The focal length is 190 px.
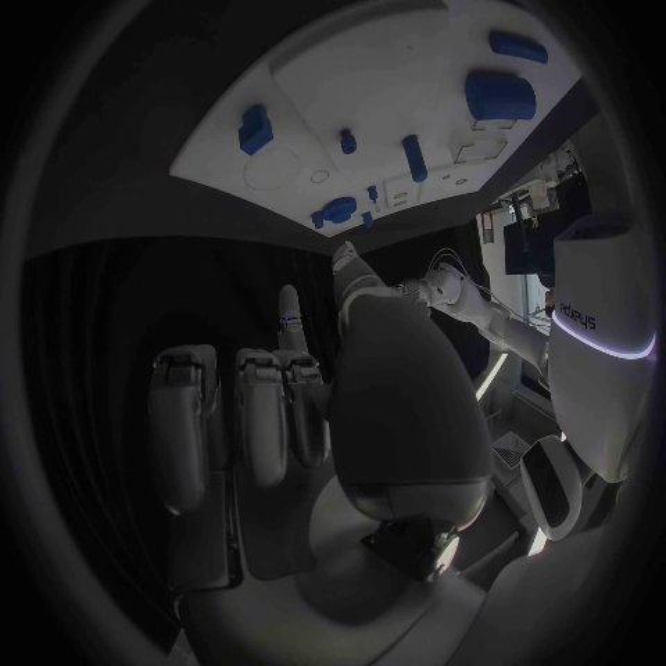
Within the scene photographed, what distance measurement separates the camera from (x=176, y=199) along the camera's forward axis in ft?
0.467

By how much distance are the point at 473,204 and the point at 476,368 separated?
1.445 meters

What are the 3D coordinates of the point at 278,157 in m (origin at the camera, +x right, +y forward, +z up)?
(-0.050, 0.151, 0.139)

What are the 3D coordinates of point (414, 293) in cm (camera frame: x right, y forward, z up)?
(23.2, 47.3, 8.5)

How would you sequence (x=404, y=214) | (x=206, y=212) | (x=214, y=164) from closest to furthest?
1. (x=214, y=164)
2. (x=206, y=212)
3. (x=404, y=214)

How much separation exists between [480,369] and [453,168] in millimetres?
1775

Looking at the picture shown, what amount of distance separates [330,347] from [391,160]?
2.382 feet

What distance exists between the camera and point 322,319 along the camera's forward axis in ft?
2.763

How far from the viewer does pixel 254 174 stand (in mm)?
161

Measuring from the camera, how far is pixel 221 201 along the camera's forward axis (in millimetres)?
188

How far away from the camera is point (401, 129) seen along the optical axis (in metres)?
0.127

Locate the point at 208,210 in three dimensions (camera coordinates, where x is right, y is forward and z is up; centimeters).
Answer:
(-15.4, 19.1, 12.6)

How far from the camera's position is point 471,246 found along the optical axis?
4.772 feet

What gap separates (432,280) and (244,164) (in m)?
0.495

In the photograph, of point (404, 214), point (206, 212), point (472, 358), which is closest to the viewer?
point (206, 212)

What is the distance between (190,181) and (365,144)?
176 mm

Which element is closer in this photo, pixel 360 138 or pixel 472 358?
pixel 360 138

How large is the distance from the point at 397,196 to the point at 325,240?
251 mm

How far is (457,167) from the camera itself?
201mm

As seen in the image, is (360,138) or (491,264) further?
(491,264)

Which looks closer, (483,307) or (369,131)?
(369,131)

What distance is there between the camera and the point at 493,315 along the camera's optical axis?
488 mm

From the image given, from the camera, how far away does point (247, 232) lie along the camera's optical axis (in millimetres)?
295
